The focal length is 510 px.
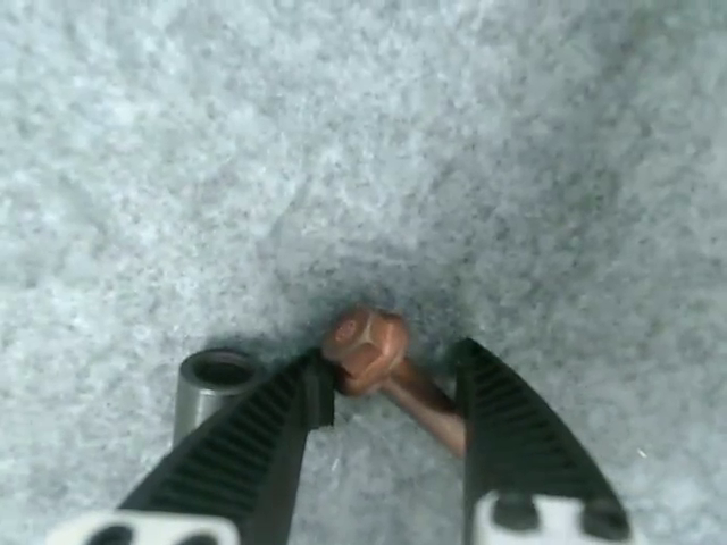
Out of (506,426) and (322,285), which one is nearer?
(506,426)

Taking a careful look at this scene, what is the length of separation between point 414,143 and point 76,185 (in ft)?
0.220

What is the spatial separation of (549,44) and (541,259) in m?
0.045

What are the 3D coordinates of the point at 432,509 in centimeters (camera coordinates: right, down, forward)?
(1.9, 6.4, 13.9)

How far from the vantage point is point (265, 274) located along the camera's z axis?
4.37 inches

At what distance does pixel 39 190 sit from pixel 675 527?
18.7cm

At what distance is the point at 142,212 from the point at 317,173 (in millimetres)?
36

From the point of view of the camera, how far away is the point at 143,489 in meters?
0.080

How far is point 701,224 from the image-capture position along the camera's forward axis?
0.118 meters

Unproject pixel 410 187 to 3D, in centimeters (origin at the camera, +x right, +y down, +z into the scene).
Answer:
(1.0, -1.8, 10.8)

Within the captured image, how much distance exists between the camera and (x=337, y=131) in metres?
0.102

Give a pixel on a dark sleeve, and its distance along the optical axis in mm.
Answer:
[214, 385], 102 mm

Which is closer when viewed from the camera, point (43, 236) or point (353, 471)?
point (43, 236)

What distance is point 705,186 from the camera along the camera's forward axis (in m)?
0.115

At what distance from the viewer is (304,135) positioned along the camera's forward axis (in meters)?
0.102

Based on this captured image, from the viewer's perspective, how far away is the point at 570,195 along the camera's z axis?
4.41 inches

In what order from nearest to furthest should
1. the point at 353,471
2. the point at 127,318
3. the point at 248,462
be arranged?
the point at 248,462, the point at 127,318, the point at 353,471

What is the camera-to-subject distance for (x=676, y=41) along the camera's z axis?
0.340 feet

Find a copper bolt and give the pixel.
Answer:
[369, 346]
